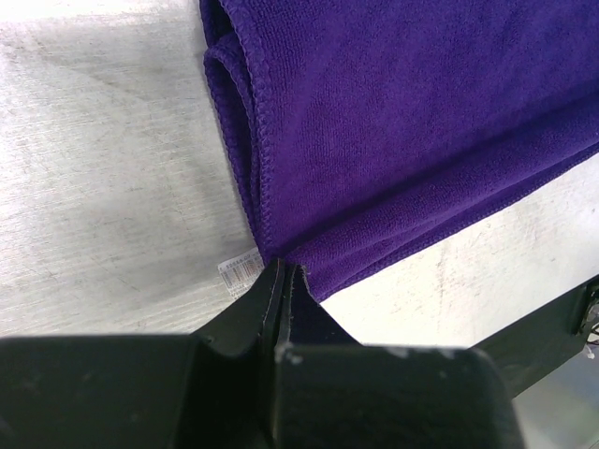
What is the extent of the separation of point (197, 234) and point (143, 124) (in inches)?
1.91

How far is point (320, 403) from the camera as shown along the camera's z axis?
0.098 feet

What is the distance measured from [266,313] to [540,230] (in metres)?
0.29

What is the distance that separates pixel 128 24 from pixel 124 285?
0.313ft

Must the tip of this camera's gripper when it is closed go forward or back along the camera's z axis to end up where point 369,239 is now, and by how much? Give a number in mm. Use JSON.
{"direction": "forward", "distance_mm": 32}

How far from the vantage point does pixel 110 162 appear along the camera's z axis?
0.13 meters

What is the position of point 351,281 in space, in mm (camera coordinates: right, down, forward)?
(29, 28, 200)

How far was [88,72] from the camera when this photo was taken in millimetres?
116

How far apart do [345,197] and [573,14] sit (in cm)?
17.0

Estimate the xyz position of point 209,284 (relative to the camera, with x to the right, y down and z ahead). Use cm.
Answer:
(-4.0, 2.6, 16.8)

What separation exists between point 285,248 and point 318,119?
0.190 ft

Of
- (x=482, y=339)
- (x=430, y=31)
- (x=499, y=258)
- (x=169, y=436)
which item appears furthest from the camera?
(x=482, y=339)

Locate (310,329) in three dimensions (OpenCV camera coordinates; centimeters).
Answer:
(0.3, 2.2, 8.1)

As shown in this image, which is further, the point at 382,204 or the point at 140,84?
the point at 382,204

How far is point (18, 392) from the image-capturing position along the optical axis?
3.0 centimetres

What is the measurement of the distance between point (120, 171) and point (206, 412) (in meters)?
0.11

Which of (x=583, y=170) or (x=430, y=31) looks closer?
(x=430, y=31)

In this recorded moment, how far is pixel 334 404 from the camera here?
0.03 metres

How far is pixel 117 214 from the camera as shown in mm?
137

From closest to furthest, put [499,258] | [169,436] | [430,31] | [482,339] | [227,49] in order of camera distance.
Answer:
1. [169,436]
2. [227,49]
3. [430,31]
4. [499,258]
5. [482,339]

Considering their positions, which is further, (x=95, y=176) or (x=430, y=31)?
(x=430, y=31)

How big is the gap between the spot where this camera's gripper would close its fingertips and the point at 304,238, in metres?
0.03

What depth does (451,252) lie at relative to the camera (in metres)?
0.25

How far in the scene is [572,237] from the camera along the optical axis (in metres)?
0.33

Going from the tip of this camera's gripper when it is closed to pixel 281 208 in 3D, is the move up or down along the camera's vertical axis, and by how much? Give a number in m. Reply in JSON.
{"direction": "up", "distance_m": 0.026}

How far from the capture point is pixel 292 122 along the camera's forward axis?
0.14 m

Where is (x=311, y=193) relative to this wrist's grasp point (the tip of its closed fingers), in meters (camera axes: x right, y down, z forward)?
(0.011, -0.033, 0.015)
